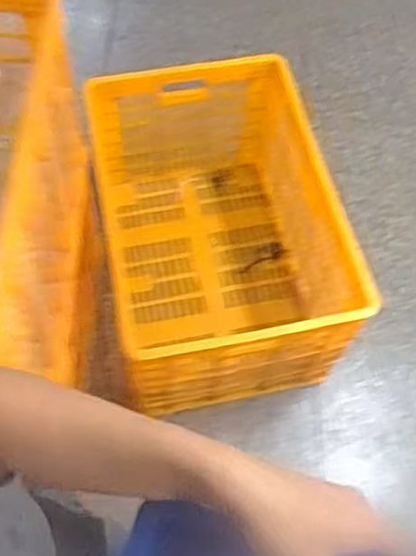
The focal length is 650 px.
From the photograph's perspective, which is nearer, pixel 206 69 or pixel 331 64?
pixel 206 69

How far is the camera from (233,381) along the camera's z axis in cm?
130.6

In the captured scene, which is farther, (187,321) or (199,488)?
(187,321)

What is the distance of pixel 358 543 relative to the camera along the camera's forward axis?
40.7 cm

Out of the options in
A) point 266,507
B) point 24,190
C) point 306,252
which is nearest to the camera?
point 266,507

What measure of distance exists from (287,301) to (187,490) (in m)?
1.11

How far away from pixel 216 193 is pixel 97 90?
42.4cm

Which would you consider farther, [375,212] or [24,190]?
[375,212]

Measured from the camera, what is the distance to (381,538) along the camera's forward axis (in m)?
0.41

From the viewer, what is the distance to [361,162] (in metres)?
1.70

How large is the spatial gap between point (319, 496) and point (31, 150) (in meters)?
0.66

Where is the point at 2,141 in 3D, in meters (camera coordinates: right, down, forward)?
(-0.317, -0.210, 0.972)

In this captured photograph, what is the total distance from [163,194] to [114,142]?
0.647 feet

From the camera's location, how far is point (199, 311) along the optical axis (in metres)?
1.49

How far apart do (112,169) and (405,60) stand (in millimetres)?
948

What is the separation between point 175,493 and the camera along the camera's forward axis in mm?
409

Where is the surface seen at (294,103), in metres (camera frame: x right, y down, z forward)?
(0.200, -0.403, 1.462)

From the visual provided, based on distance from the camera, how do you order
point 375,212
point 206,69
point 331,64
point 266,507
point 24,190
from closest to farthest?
point 266,507, point 24,190, point 206,69, point 375,212, point 331,64

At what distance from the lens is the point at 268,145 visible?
5.185 feet

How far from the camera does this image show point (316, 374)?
1.45 meters

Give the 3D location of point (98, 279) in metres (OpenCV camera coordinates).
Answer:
(-0.248, 0.002, 1.465)

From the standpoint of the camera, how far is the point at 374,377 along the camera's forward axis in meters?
1.46

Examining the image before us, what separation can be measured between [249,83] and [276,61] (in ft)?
0.28
